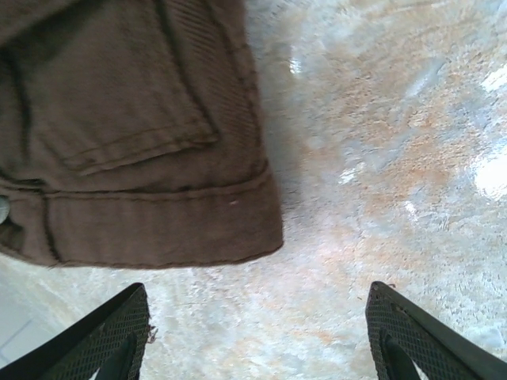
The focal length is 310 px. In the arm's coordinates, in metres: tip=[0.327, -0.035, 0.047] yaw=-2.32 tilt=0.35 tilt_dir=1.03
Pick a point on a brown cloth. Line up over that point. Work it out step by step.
Brown cloth: at (135, 166)
Spot straight below the gripper: (279, 249)
Offset right in the image ≈ -0.046 m
Offset up in the image ≈ 0.034 m
Image right, in the arm's axes = (cos(yaw), sin(yaw)) = (cos(-2.32), sin(-2.32)) = (-0.681, -0.732)
Image up, in the arm's axes = (-sin(yaw), cos(yaw)) = (0.732, -0.681)
Move = offset right × image right + offset up × image up = -0.046 × (-0.681, -0.732) + 0.034 × (0.732, -0.681) = (0.056, 0.011) m
Target = tip + move = (0.327, -0.035) + (0.056, 0.011) = (0.383, -0.024) m
Length of the move = √(0.056² + 0.011²) = 0.057 m
Already lined up (within 0.02 m)? 0.057 ≥ 0.02, so no
